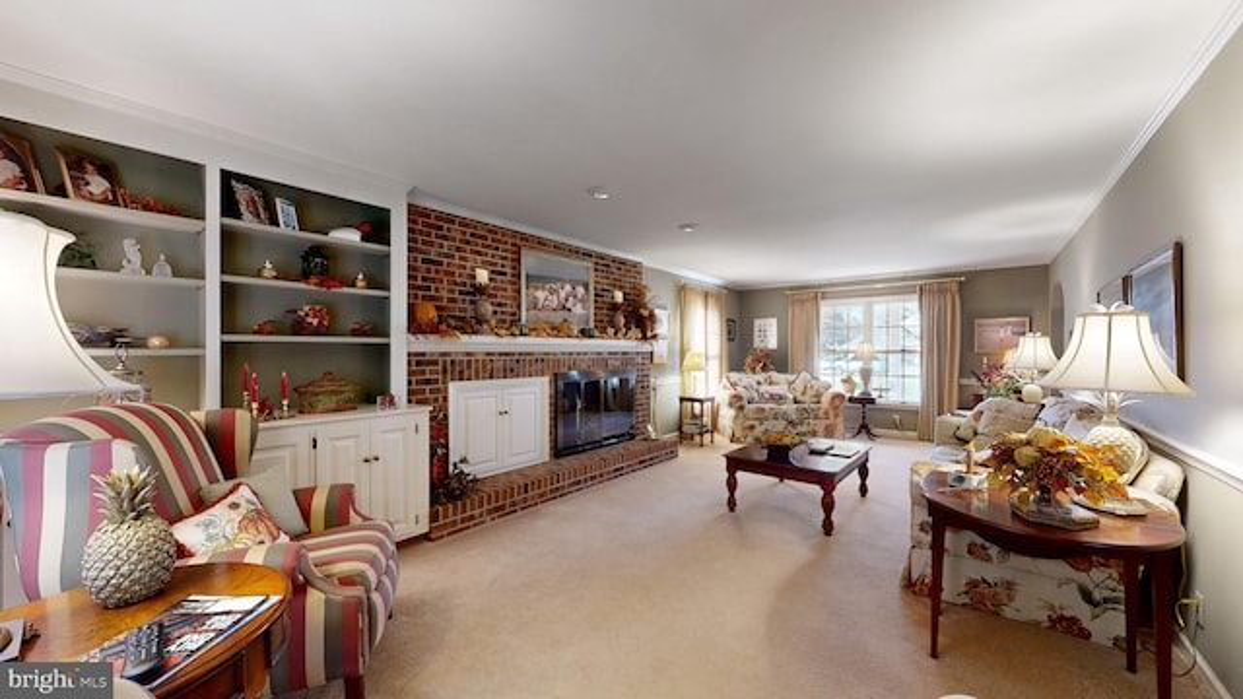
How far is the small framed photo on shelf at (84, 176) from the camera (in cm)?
215.2
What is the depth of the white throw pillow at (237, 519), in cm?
163.3
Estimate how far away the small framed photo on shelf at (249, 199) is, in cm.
259.3
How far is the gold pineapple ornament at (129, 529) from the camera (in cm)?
106.7
